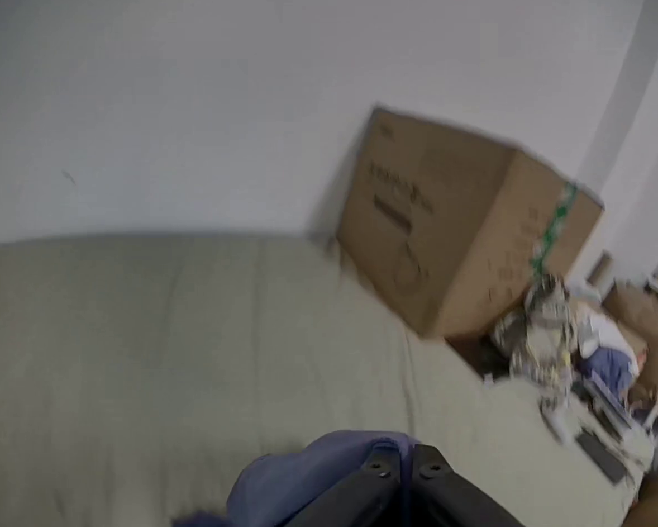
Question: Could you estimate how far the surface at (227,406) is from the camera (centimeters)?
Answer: Close to 44.0 centimeters.

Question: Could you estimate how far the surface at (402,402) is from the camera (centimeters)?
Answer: Close to 51.7 centimeters.

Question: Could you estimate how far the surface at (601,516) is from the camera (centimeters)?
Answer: Close to 28.6 centimeters.

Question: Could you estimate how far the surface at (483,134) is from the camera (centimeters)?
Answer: Close to 57.4 centimeters.

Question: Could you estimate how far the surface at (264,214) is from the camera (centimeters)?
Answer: Close to 104.9 centimeters.

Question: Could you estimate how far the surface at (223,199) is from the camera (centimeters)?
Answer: Close to 97.3 centimeters.

